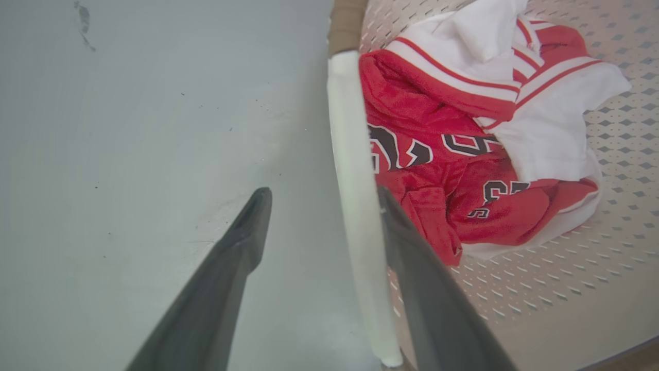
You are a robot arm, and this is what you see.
Prompt: From this vantage point, how far off is the spot at pixel x=337, y=314? Roughly is fine.
Response: ~12 inches

Prompt: From this vantage point, how far off is the spot at pixel x=531, y=256? Roughly is fine.
Response: ~9 inches

Prompt: From this vantage point, how far off is the spot at pixel x=599, y=170? Roughly is fine.
Response: ~10 inches

